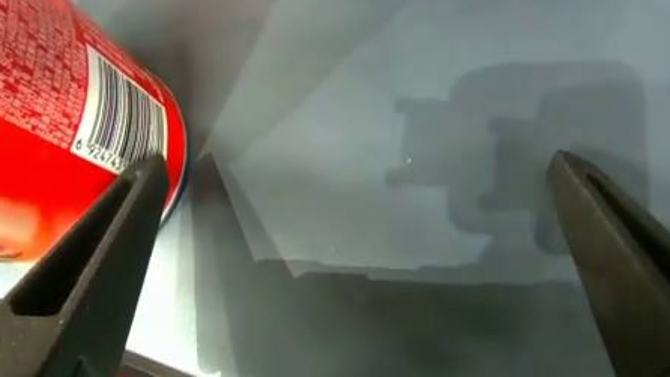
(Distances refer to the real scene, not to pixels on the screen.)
Going straight from pixel column 242, row 54 to pixel column 144, row 209 covers 6 centimeters.
The actual distance between pixel column 289, row 123 and pixel column 93, row 132 is close to 5 centimeters.
Between pixel column 93, row 132 and pixel column 169, row 122, the lens is nearest to pixel column 93, row 132.
The segment joining pixel column 550, row 202 and pixel column 583, row 202 has a length of 2 centimeters.
Pixel column 550, row 202 has a depth from the camera of 12 centimeters.
In camera coordinates, pixel column 583, row 202 has a depth of 11 centimeters.
Pixel column 289, row 123 sits 14 centimeters from the camera.
